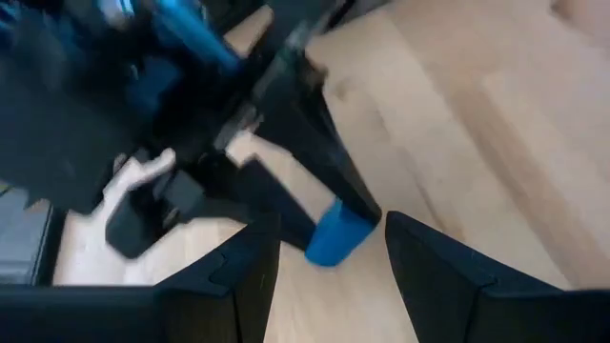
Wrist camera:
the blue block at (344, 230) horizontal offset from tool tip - 0.006 m right.
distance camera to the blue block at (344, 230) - 0.137 m.
